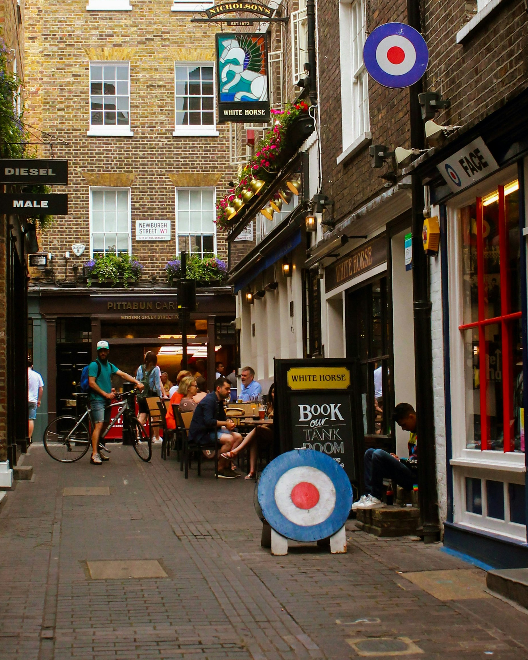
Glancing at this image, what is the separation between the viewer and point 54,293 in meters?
28.8

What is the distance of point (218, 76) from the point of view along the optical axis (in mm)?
18755

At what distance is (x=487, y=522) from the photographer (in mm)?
8918

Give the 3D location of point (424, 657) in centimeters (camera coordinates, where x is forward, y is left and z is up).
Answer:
(604, -91, -186)

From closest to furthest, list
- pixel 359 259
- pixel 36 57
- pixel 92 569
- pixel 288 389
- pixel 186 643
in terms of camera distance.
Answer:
pixel 186 643
pixel 92 569
pixel 288 389
pixel 359 259
pixel 36 57

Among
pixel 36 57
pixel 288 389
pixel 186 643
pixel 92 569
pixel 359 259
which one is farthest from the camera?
pixel 36 57

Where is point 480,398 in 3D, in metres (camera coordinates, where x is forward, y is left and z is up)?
(9.33, -1.90, -0.60)

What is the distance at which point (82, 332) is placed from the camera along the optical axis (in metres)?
29.5

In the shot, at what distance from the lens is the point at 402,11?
11.1 m

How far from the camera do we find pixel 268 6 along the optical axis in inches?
775

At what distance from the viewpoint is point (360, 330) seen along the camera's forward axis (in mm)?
14162

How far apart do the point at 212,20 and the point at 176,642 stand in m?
14.2

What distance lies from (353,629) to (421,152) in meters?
4.94

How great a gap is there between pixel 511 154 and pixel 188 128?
22570 mm

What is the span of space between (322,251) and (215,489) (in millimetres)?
3684

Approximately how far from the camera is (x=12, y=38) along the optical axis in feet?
55.0

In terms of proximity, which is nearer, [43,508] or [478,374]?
[478,374]

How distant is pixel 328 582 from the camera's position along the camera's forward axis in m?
7.94

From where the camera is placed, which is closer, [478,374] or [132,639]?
[132,639]

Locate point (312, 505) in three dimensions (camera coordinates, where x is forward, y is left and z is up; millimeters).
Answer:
(9020, -409, -1491)

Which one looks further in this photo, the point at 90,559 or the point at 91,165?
the point at 91,165

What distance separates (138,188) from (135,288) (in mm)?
2841

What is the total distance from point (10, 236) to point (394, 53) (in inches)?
319
